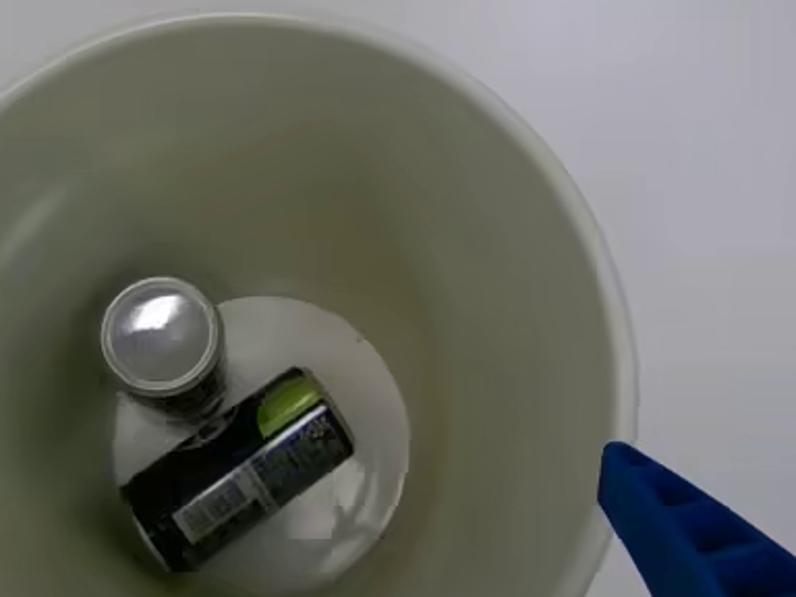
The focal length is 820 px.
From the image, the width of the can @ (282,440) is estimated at 4.9 cm.
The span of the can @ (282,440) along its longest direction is 10.4 cm.
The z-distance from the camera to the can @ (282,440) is 37.5 cm.
